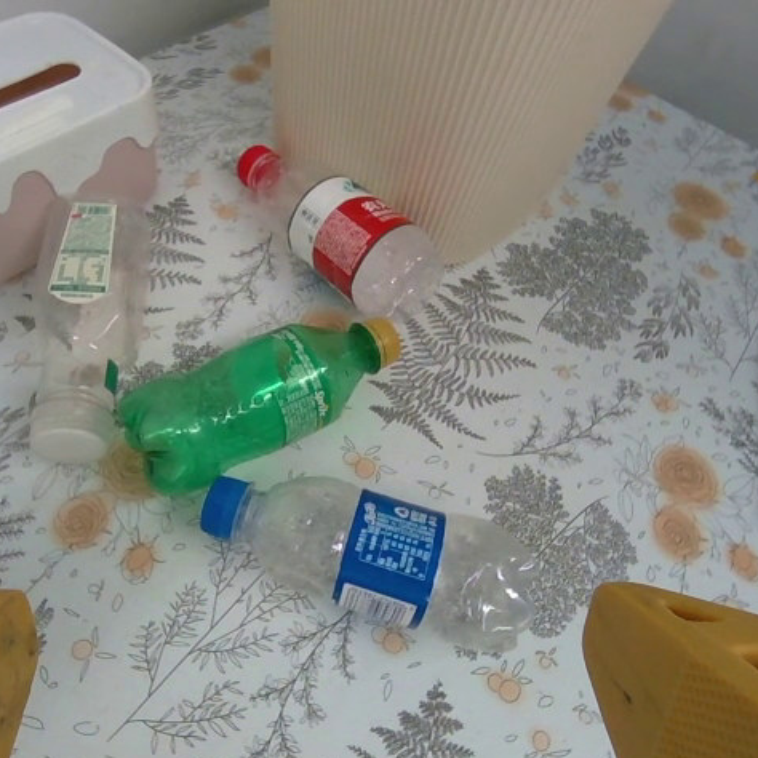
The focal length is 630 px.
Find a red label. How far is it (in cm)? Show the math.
Location: (352, 231)
Edge pixels: (325, 275), (383, 201)
Span in pixels = √((383 − 325)² + (275 − 201)²) = 94 px
Physical span ≈ 5.8 cm
Depth = focal length × physical span / span in pixels = 630 × 5.8 / 94 = 38.9 cm
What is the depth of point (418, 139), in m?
0.390
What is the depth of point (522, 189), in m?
0.429
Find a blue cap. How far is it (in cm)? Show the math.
Location: (227, 494)
Edge pixels: (211, 535), (234, 478)
Span in pixels = √((234 − 211)² + (535 − 478)²) = 61 px
Physical span ≈ 2.9 cm
Depth = focal length × physical span / span in pixels = 630 × 2.9 / 61 = 30.0 cm
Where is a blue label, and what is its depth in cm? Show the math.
Location: (394, 544)
Edge pixels: (375, 618), (407, 504)
Span in pixels = √((407 − 375)² + (618 − 504)²) = 118 px
Physical span ≈ 5.3 cm
Depth = focal length × physical span / span in pixels = 630 × 5.3 / 118 = 28.3 cm
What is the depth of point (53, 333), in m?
0.340
